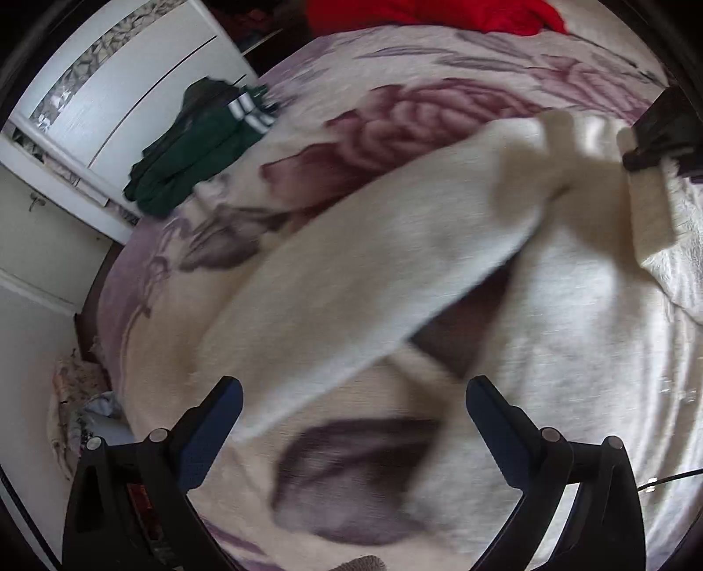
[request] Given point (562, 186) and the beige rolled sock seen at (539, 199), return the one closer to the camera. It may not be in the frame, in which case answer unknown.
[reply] unknown
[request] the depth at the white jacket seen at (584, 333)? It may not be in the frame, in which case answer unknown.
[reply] That's 5.4 inches.
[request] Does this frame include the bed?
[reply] Yes.
